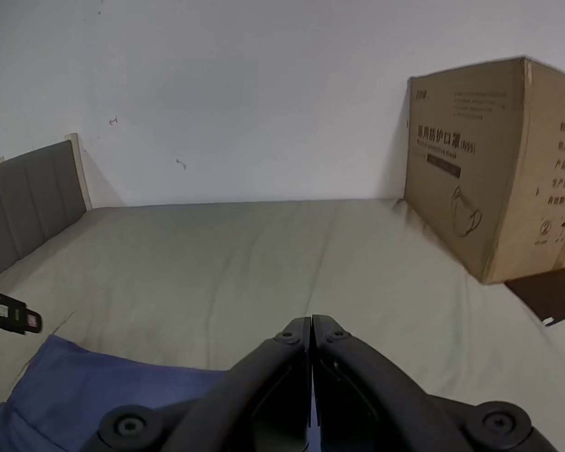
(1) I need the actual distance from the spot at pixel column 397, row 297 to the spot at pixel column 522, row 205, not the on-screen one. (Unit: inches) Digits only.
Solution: 12.8
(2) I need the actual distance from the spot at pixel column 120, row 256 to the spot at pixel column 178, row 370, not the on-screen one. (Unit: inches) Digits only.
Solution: 18.8
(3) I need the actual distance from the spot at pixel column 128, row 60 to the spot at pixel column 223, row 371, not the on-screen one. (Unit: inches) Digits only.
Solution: 46.1
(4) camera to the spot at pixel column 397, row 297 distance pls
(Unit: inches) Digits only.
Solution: 18.7
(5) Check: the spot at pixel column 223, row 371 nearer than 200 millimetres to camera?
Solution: no
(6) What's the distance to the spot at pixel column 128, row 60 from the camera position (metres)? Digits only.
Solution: 0.840
